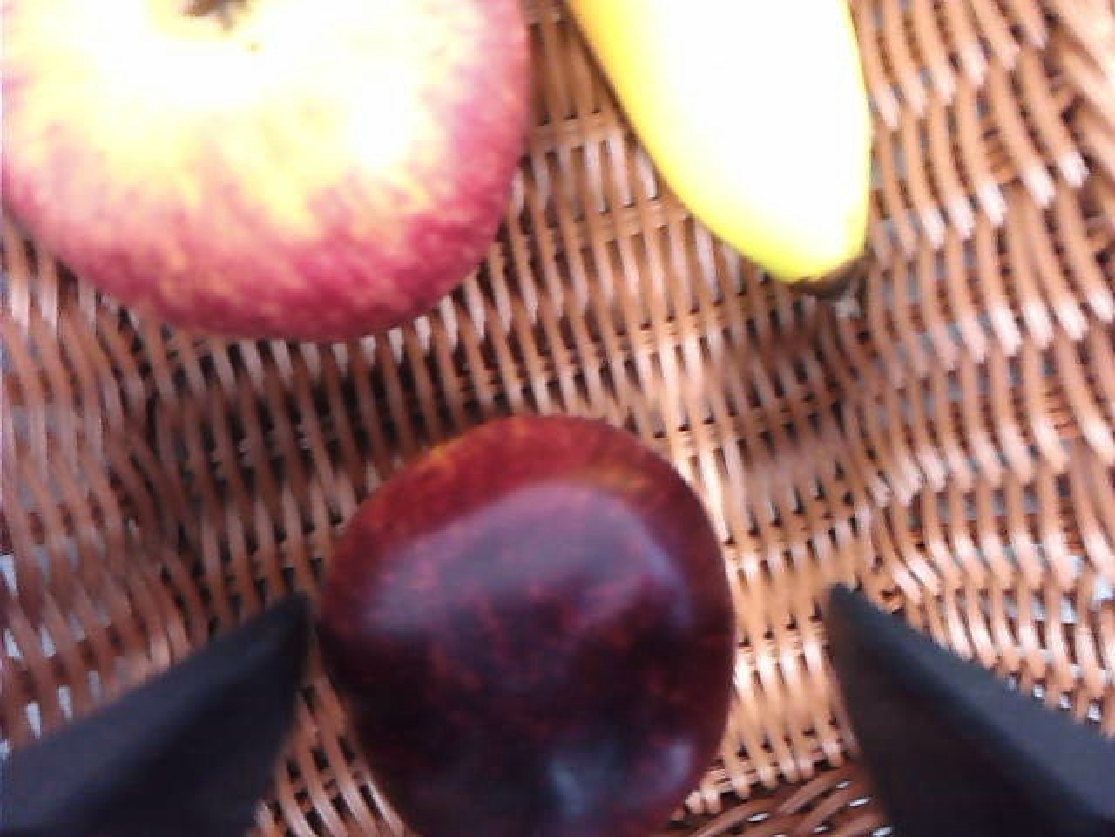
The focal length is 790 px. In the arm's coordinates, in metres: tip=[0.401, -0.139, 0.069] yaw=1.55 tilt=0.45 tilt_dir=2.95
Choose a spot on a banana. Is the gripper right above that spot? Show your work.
Banana: pixel (741, 95)
Where the gripper would land: (576, 609)
Error right in the image ~ 0.025 m
Error up in the image ~ 0.080 m
Image right, in the arm's axes = (cos(yaw), sin(yaw)) = (cos(1.55), sin(1.55)) = (0.021, 1.000)
Image up, in the arm's axes = (-sin(yaw), cos(yaw)) = (-1.000, 0.021)
Move = error right * image right + error up * image up = 0.025 * (0.021, 1.000) + 0.080 * (-1.000, 0.021) = (-0.079, 0.027) m
New position = tip + move = (0.401, -0.139) + (-0.079, 0.027) = (0.322, -0.112) m
Length of the move = sqrt((-0.079)**2 + 0.027**2) = 0.083 m
Lined up (within 0.02 m)? 0.083 >= 0.02, so no
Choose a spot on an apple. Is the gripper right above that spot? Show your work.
Apple: pixel (528, 635)
Where the gripper would land: (576, 609)
Error right in the image ~ -0.008 m
Error up in the image ~ 0.001 m
Image right, in the arm's axes = (cos(yaw), sin(yaw)) = (cos(1.55), sin(1.55)) = (0.021, 1.000)
Image up, in the arm's axes = (-sin(yaw), cos(yaw)) = (-1.000, 0.021)
Move = error right * image right + error up * image up = -0.008 * (0.021, 1.000) + 0.001 * (-1.000, 0.021) = (-0.001, -0.008) m
New position = tip + move = (0.401, -0.139) + (-0.001, -0.008) = (0.400, -0.147) m
Length of the move = sqrt((-0.001)**2 + (-0.008)**2) = 0.008 m
Lined up (within 0.02 m)? 0.008 < 0.02, so yes
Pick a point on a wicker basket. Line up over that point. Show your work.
Wicker basket: pixel (908, 443)
Where the gripper would land: (576, 609)
Error right in the image ~ 0.065 m
Error up in the image ~ 0.027 m
Image right, in the arm's axes = (cos(yaw), sin(yaw)) = (cos(1.55), sin(1.55)) = (0.021, 1.000)
Image up, in the arm's axes = (-sin(yaw), cos(yaw)) = (-1.000, 0.021)
Move = error right * image right + error up * image up = 0.065 * (0.021, 1.000) + 0.027 * (-1.000, 0.021) = (-0.026, 0.066) m
New position = tip + move = (0.401, -0.139) + (-0.026, 0.066) = (0.375, -0.073) m
Length of the move = sqrt((-0.026)**2 + 0.066**2) = 0.071 m
Lined up before moving (within 0.02 m)? 0.071 >= 0.02, so no
